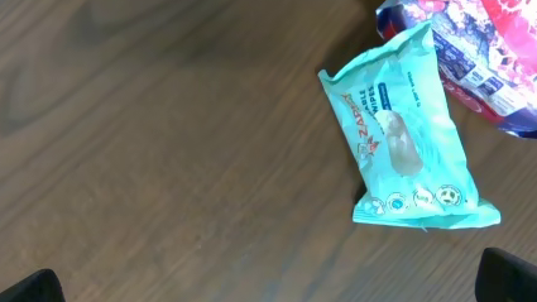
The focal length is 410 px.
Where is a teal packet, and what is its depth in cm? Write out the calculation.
Position in the image: (406, 137)
Edges: (365, 52), (429, 226)
Size in pixels = sqrt((429 - 365)**2 + (226 - 52)**2) = 185 px
Physical size ~ 11.7 cm
Distance from the camera = focal length * physical size / size in pixels = 410 * 11.7 / 185 = 25.9 cm
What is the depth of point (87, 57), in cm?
32.0
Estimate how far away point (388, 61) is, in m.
0.251
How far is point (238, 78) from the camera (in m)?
0.304
